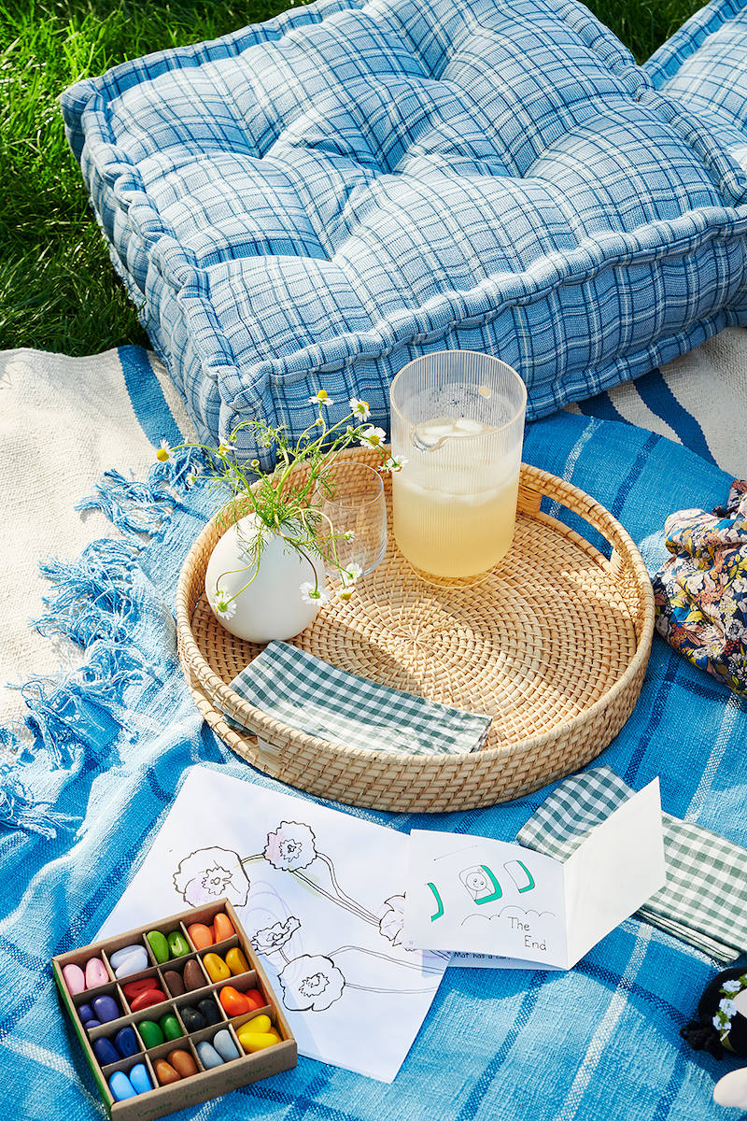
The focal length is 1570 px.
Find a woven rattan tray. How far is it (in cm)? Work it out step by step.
Location: (458, 658)
Endpoints: (203, 712), (653, 621)
Span in the image = sqrt((653 - 203)^2 + (712 - 621)^2) = 459 px
True span: about 40.3 cm
Depth = focal length * true span / span in the image = 1570 * 40.3 / 459 = 137.8 cm
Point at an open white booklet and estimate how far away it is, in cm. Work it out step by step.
Location: (534, 889)
Endpoints: (404, 915), (664, 862)
Span in the image = sqrt((664 - 404)^2 + (915 - 862)^2) = 265 px
True span: about 20.4 cm
Depth = focal length * true span / span in the image = 1570 * 20.4 / 265 = 120.9 cm
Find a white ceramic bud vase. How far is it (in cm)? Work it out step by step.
Location: (265, 588)
Endpoints: (218, 540), (303, 629)
Span in the image = sqrt((303 - 218)^2 + (629 - 540)^2) = 123 px
True span: about 10.4 cm
Depth = focal length * true span / span in the image = 1570 * 10.4 / 123 = 132.7 cm
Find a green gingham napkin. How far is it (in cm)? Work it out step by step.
Location: (354, 707)
Endpoints: (240, 674), (482, 744)
Span in the image = sqrt((482 - 240)^2 + (744 - 674)^2) = 252 px
True span: about 21.0 cm
Depth = focal length * true span / span in the image = 1570 * 21.0 / 252 = 130.8 cm
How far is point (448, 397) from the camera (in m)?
1.41
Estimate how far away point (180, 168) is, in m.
1.67
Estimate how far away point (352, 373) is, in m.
1.52
